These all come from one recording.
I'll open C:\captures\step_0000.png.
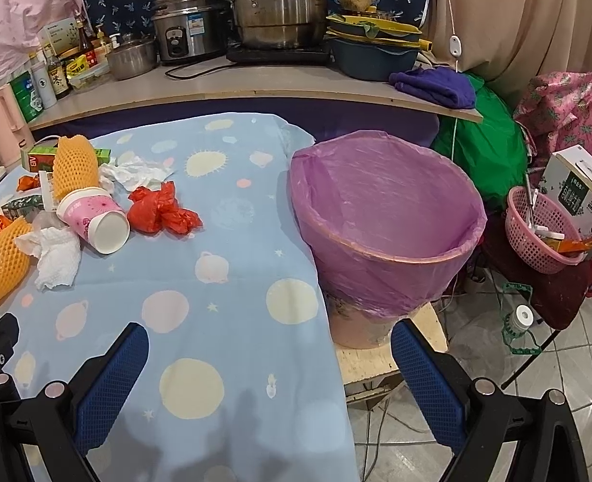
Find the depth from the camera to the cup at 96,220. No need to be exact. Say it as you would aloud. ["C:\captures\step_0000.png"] two hundred sixty-six millimetres
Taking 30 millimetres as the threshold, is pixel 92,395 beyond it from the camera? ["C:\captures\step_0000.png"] yes
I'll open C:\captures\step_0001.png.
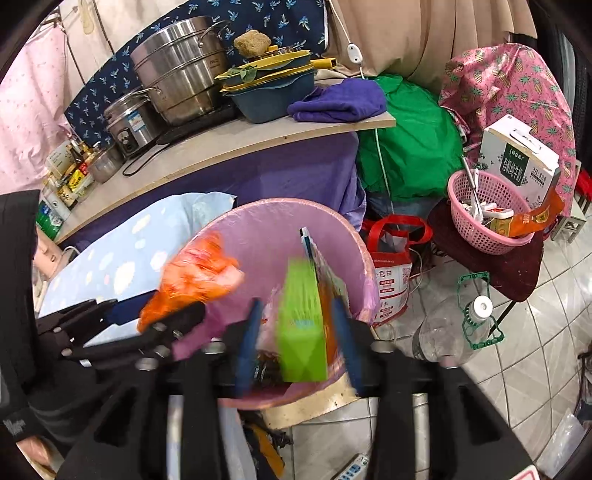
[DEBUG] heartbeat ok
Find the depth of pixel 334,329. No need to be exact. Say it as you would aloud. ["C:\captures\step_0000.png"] four hundred fifty-nine millimetres
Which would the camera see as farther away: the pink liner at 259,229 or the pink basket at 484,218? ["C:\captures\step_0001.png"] the pink basket
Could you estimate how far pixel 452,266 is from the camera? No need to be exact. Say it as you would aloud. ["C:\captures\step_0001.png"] nine hundred sixteen millimetres
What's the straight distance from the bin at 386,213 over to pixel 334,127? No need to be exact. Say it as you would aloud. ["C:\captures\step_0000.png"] three hundred thirty millimetres
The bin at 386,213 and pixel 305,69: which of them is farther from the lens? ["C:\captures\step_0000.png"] pixel 305,69
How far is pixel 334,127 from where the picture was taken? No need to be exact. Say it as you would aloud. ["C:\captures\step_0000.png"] six hundred ninety-three millimetres
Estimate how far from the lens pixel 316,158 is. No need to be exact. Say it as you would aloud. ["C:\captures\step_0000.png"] three hundred ninety-five millimetres
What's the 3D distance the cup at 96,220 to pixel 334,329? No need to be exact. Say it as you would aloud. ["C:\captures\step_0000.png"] three hundred seventy-one millimetres
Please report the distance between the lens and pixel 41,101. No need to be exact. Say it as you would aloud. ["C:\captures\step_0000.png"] six hundred ninety-three millimetres
